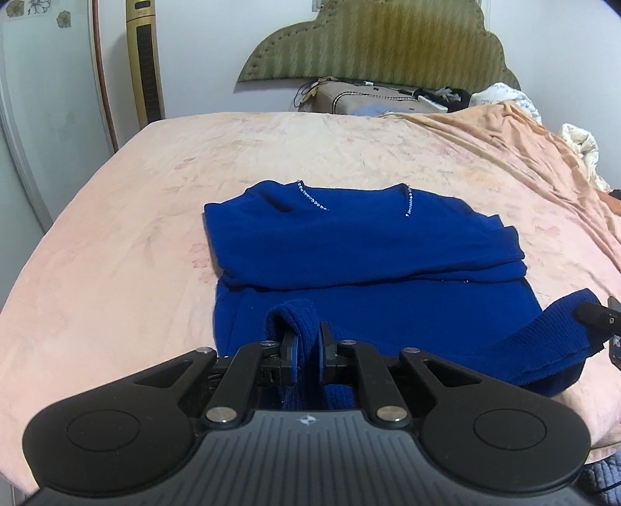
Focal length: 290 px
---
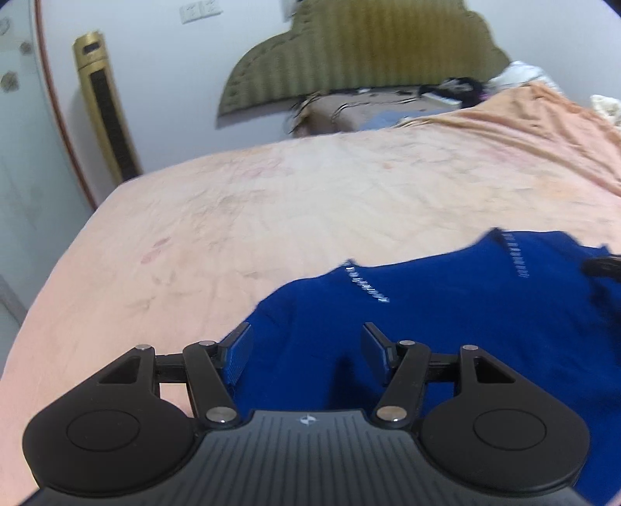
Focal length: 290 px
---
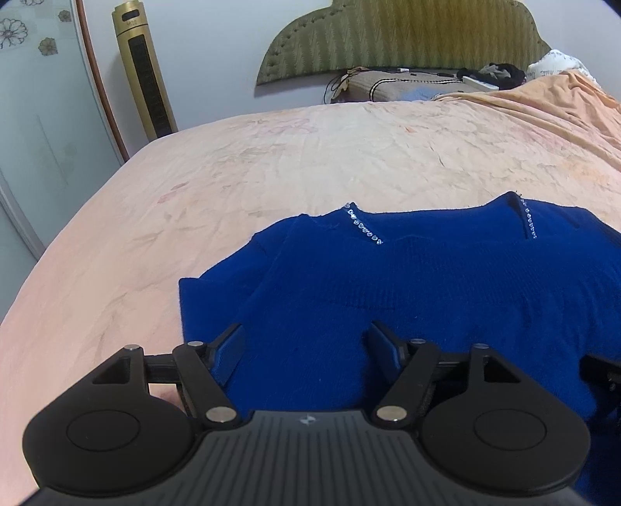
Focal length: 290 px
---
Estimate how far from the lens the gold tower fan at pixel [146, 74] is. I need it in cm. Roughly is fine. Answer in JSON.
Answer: {"result_cm": 80}
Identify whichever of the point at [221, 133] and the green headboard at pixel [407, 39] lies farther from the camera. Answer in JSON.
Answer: {"result": "green headboard at pixel [407, 39]"}
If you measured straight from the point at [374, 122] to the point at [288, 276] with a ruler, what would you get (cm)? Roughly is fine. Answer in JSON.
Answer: {"result_cm": 37}
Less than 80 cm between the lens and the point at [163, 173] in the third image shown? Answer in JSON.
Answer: {"result": true}
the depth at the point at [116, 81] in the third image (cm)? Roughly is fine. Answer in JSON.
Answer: {"result_cm": 94}
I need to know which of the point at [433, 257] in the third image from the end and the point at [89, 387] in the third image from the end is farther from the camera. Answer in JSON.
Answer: {"result": "point at [433, 257] in the third image from the end"}
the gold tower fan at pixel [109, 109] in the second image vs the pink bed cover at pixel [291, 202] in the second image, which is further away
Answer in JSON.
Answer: {"result": "gold tower fan"}
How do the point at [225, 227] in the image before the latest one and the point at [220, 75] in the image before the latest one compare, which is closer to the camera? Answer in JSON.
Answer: {"result": "point at [225, 227] in the image before the latest one"}
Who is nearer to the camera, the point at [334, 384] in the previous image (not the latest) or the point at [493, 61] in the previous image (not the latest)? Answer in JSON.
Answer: {"result": "point at [334, 384] in the previous image (not the latest)"}
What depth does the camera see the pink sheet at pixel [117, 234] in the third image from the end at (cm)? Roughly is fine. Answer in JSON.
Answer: {"result_cm": 35}
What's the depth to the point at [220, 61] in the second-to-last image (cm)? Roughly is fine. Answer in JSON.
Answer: {"result_cm": 101}
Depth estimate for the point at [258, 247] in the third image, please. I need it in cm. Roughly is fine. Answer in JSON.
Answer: {"result_cm": 24}
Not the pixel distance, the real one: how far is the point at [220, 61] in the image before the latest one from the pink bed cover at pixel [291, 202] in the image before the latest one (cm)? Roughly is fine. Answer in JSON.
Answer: {"result_cm": 108}
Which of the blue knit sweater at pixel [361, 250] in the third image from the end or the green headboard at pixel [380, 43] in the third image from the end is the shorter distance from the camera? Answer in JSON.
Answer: {"result": "blue knit sweater"}
